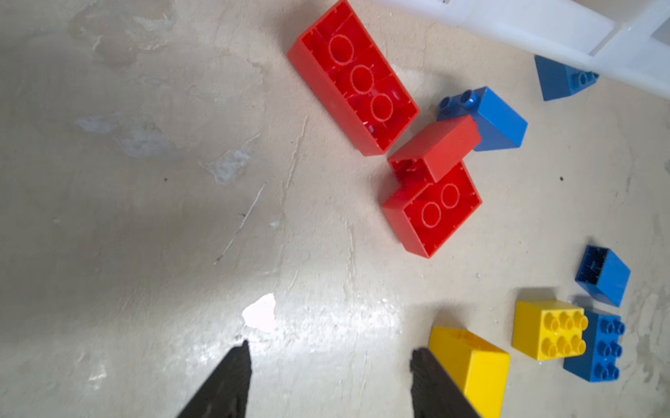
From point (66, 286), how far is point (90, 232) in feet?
0.070

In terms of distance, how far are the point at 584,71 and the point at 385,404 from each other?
24.0cm

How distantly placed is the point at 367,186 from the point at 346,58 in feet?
0.213

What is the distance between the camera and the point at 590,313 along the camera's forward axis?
9.80 inches

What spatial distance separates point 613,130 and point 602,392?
213 millimetres

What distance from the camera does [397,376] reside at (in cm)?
19.6

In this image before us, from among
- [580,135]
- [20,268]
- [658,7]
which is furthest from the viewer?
[580,135]

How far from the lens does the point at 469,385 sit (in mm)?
175

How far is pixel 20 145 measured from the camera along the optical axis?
0.388ft

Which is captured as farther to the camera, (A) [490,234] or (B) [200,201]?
(A) [490,234]

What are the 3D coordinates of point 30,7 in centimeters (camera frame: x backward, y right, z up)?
(-11.5, -11.6, 7.2)

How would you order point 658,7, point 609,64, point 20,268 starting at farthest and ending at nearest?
point 609,64 → point 658,7 → point 20,268

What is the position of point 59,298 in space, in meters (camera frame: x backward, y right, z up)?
(-0.127, -0.109, -0.033)

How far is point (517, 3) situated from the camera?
0.523 ft

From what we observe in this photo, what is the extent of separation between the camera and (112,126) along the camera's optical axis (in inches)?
5.09

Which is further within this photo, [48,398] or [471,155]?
[471,155]

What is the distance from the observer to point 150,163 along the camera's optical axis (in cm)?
13.6

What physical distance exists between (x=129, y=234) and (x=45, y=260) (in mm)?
29

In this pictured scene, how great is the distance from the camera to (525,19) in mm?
166

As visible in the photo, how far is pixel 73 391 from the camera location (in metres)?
0.132

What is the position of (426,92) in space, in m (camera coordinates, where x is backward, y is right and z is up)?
(-0.191, 0.056, 0.068)

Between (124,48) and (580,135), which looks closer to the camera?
(124,48)

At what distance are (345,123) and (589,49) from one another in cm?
16.8
